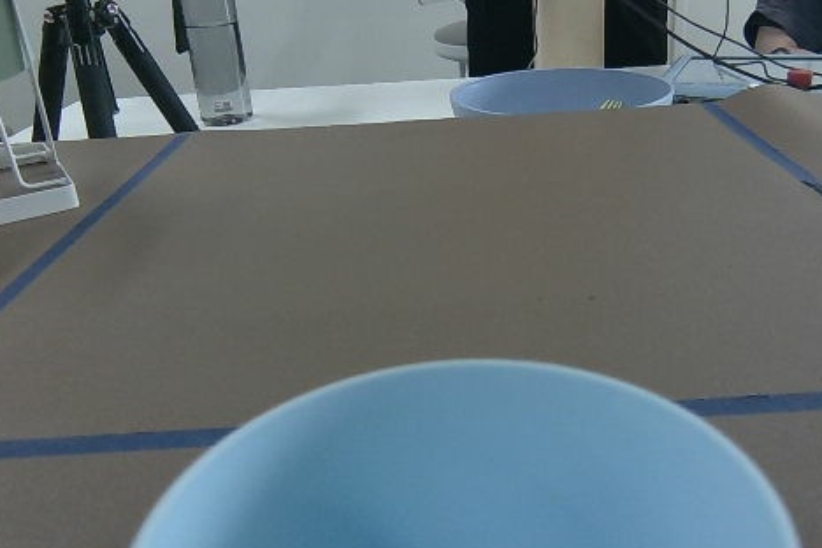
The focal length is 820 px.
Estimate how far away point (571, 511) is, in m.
0.163
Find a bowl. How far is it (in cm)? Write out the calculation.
Location: (529, 90)
Edges: (450, 95), (669, 84)
Size in the image = sqrt((669 - 450)^2 + (95 - 84)^2) = 219 px
True size: about 19.6 cm
Depth = focal length * true size / size in the image = 820 * 19.6 / 219 = 73.4 cm
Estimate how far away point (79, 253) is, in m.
0.417
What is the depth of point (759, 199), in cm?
43.7
